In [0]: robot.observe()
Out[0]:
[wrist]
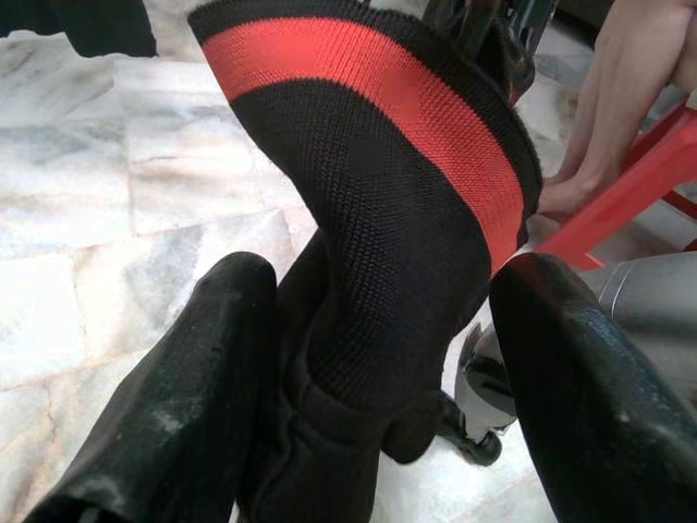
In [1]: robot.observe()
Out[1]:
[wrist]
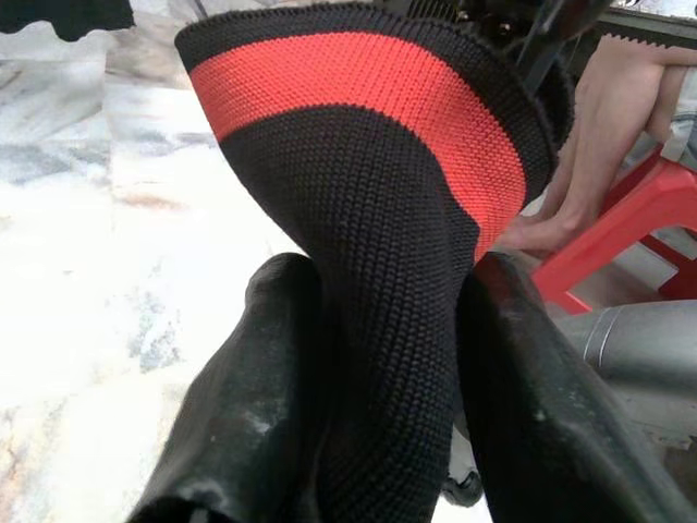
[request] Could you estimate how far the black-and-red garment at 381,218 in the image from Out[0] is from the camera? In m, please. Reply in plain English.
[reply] Seen from the camera, the black-and-red garment at 381,218 in the image from Out[0] lies at a depth of 0.073 metres.
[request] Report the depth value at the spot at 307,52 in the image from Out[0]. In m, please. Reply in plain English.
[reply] The depth of the spot at 307,52 in the image from Out[0] is 0.074 metres.
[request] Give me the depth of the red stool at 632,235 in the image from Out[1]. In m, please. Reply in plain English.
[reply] From the lens, the red stool at 632,235 in the image from Out[1] is about 0.730 metres away.
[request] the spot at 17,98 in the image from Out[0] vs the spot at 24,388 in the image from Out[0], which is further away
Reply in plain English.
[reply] Looking at the spot at 17,98 in the image from Out[0] and the spot at 24,388 in the image from Out[0], the one further back is the spot at 17,98 in the image from Out[0].
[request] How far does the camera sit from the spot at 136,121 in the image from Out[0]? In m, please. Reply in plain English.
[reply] The depth at the spot at 136,121 in the image from Out[0] is 1.005 metres.
